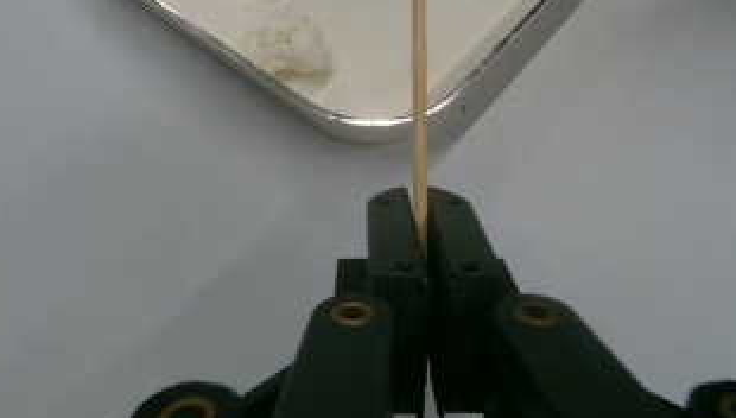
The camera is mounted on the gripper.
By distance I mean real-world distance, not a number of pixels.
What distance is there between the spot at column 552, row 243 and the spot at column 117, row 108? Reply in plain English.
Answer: I get 136 mm.
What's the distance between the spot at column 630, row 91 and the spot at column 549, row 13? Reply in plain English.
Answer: ~43 mm
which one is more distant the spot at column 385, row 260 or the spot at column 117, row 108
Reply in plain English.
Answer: The spot at column 117, row 108 is further away.
